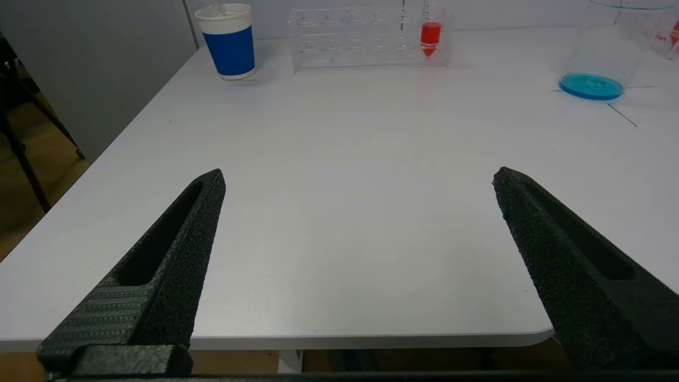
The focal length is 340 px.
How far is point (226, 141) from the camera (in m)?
0.40
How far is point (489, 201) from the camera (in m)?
0.30
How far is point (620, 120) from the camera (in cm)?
38.6
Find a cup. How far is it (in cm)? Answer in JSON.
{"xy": [225, 20], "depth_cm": 46.6}
